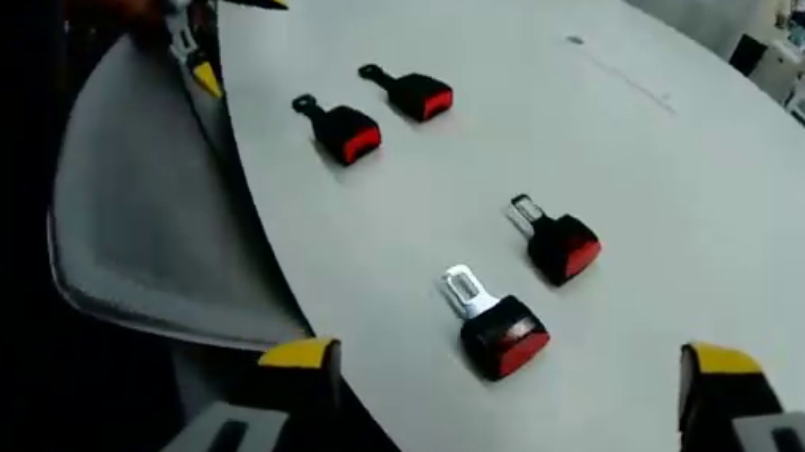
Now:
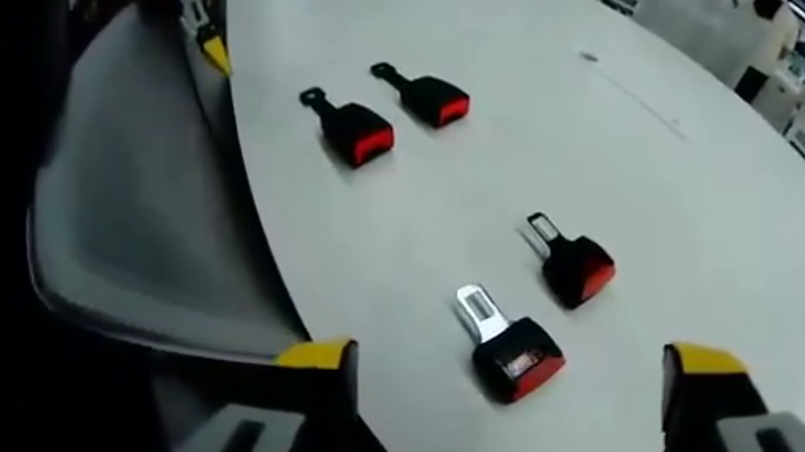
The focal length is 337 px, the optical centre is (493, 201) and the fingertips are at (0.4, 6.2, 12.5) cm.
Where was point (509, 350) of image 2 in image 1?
[495, 328]
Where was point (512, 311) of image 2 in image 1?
[497, 290]
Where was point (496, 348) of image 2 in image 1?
[482, 325]
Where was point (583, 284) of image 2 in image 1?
[567, 261]
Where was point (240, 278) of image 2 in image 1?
[245, 272]
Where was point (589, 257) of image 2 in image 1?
[573, 235]
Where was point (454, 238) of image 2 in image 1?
[441, 224]
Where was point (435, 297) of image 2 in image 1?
[424, 280]
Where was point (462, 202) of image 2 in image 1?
[448, 189]
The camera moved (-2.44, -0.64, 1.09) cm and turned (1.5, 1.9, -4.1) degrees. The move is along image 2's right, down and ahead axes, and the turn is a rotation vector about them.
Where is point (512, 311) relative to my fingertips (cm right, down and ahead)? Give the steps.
Same point in image 1: (497, 290)
Lens distortion: small
With the camera's turn undone = (497, 290) rotated by (-1.5, -1.9, 4.1) degrees = (479, 299)
Disparity in x = 479 - 512 = -33 px
Pixels from centre = 479 - 493 = -14 px
Depth = (focal length × move right - pixels from centre × move ahead) / disparity = (337 × (-2.44) - (-14) × 1.09) / (-33) = (-822.28 - (-15.26)) / (-33) = -807.02 / (-33) = 24.5 cm
Right of the camera ≈ 1.4 cm
Down from the camera ≈ 8.3 cm
From the fingertips = (right, down, depth) - fingertips = (1.4, 8.3, 24.5) - (0.4, 6.2, 12.5) = (1.0, 2.1, 12.0) cm
Between the fingers? no
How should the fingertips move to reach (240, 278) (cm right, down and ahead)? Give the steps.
Same point in image 1: (245, 272)
Lens distortion: too large to triangulate
Estimated depth ≈ 20.5 cm
Right of the camera ≈ -19.9 cm
Down from the camera ≈ 6.0 cm
From the fingertips = (right, down, depth) - fingertips = (-19.9, 6.0, 20.5) - (0.4, 6.2, 12.5) = (-20.3, -0.2, 8.0) cm
Between the fingers? no
